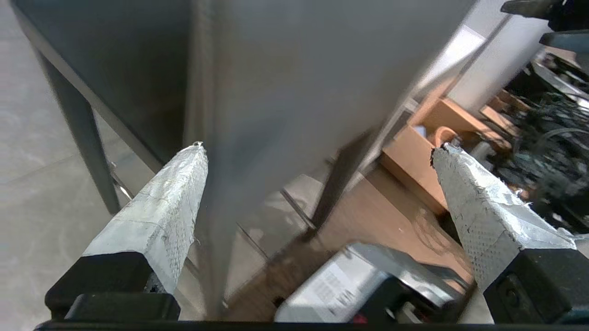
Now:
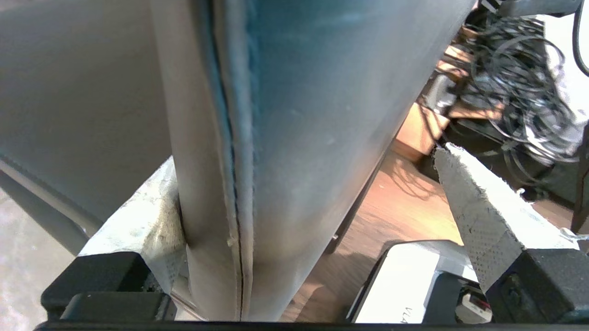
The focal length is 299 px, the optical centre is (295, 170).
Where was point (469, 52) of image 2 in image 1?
[517, 126]
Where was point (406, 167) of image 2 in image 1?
[428, 217]
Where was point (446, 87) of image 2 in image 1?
[486, 154]
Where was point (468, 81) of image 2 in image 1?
[509, 155]
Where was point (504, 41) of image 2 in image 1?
[554, 124]
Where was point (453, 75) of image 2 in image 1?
[496, 144]
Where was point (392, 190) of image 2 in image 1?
[410, 237]
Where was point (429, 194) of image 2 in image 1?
[444, 249]
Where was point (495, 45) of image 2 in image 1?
[545, 126]
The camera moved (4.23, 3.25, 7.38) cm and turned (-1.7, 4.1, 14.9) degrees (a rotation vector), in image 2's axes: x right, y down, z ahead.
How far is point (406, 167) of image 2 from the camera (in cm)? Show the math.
In image 1: (428, 217)
Lens distortion: small
Without the rotation = (428, 217) rotated by (1.7, -4.1, -14.9) degrees = (409, 175)
Shift in y = 175 - 167 = 8 px, too small to triangulate
Depth ≈ 107.9 cm
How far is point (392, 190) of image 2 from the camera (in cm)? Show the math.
In image 1: (410, 237)
Lens distortion: small
Without the rotation = (410, 237) rotated by (1.7, -4.1, -14.9) degrees = (397, 198)
Shift in y = 198 - 190 = 8 px, too small to triangulate
Depth ≈ 100.6 cm
